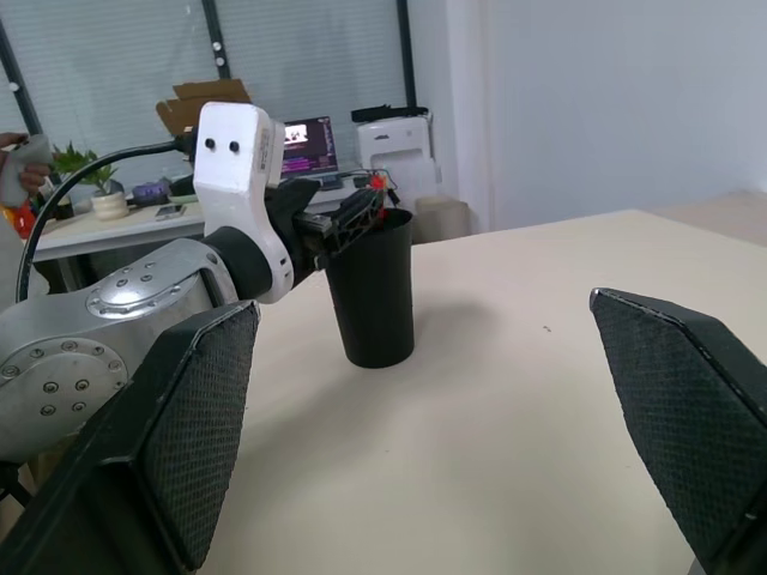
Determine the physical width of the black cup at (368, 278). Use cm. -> 6.0 cm
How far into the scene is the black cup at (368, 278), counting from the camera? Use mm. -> 330 mm
